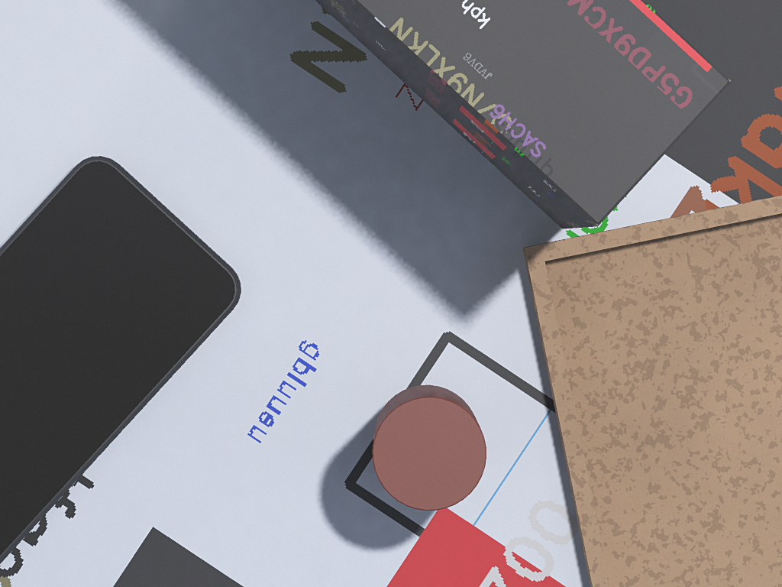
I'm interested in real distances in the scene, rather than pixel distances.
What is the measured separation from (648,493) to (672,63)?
0.815ft

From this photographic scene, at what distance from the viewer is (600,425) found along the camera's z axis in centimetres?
117.8

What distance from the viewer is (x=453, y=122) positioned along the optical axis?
3.746ft

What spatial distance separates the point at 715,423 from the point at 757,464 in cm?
2.1

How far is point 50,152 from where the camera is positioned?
1.179 meters

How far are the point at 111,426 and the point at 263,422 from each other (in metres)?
0.055

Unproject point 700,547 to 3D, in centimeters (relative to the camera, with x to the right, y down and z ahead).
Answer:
(11.3, 9.3, 117.9)

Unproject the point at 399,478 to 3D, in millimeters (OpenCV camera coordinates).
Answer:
(3, 62, 1092)

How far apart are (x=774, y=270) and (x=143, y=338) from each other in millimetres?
230

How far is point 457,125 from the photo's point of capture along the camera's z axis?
1139 mm

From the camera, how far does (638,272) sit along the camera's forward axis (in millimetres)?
1177

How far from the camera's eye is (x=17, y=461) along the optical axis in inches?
46.18

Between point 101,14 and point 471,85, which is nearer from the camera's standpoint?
point 471,85

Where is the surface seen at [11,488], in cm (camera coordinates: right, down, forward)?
(-13.7, 7.1, 117.3)

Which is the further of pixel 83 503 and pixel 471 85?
pixel 83 503

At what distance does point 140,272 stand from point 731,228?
215 mm

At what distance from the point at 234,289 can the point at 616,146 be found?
9.33 inches

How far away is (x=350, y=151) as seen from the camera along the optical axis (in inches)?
46.43

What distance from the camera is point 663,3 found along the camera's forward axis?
3.866ft

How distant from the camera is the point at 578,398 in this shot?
1.178 meters

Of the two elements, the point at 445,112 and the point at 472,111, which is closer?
the point at 472,111
